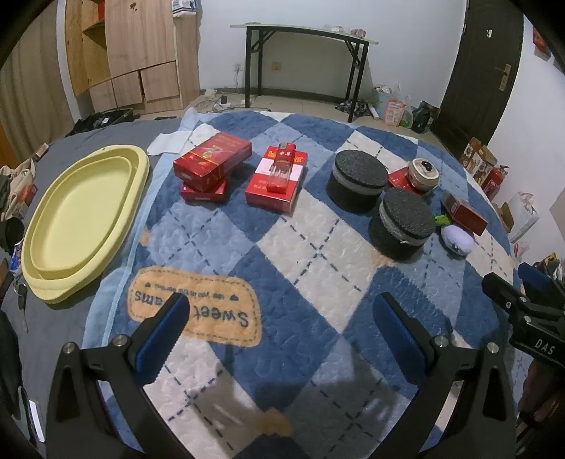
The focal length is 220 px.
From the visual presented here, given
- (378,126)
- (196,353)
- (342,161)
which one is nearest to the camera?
(196,353)

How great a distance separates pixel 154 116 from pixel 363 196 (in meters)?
1.913

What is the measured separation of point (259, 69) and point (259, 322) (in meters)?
2.031

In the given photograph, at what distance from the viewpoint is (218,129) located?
13.61 inches

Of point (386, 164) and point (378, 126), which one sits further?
point (378, 126)

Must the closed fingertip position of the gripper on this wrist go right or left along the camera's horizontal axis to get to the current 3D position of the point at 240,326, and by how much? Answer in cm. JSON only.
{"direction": "left", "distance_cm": 3.5}

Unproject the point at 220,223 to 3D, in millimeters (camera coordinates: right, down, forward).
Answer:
(-67, -10, 240)

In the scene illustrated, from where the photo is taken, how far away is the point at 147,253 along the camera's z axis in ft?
0.695

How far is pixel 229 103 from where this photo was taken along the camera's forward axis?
149.2 centimetres

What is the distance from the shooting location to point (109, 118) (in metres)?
1.185

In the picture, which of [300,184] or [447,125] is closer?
[300,184]

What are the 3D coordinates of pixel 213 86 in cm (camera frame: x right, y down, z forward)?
(-63.3, -139.0, 166.5)

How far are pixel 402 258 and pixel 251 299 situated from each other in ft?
0.553

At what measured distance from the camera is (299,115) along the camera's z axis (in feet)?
1.259

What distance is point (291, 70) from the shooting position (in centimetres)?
152.6

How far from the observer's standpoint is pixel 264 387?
5.75 inches

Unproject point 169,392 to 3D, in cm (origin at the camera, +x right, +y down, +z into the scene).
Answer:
(-9.6, 14.1, 13.2)

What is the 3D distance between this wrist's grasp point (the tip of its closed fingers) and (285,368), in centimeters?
8.5

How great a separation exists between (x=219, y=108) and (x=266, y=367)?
1.737 meters

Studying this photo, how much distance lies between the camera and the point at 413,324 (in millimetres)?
72

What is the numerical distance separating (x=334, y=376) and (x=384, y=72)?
216.9 cm

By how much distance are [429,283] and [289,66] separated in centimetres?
199.1

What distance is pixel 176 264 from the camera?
8.19 inches

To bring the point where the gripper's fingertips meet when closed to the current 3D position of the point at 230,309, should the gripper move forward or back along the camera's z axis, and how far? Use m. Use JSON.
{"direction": "forward", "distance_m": 0.056}

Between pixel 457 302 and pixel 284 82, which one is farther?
pixel 284 82

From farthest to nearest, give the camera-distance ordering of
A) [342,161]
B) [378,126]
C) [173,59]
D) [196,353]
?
1. [378,126]
2. [173,59]
3. [342,161]
4. [196,353]

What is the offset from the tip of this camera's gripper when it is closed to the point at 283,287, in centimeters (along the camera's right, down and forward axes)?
(0.3, 1.8, 7.1)
